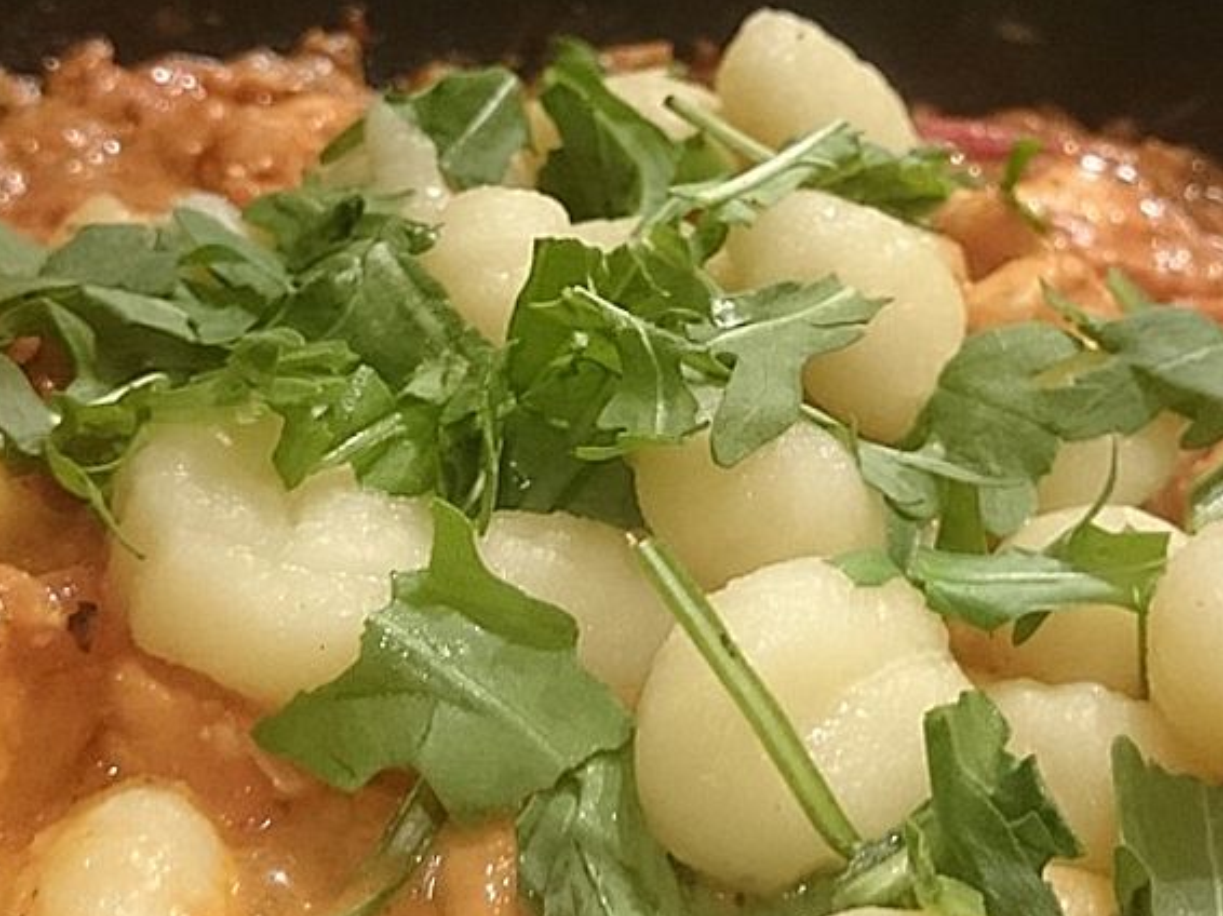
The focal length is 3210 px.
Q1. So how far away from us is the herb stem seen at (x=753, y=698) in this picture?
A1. 274 mm

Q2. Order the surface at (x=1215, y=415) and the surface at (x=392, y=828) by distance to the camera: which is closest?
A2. the surface at (x=392, y=828)

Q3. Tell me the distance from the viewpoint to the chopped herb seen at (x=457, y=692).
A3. 285 mm

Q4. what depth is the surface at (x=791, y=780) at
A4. 272 mm

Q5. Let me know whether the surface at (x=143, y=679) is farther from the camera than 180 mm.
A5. yes

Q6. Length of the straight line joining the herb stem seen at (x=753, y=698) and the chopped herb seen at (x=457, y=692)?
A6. 29 mm

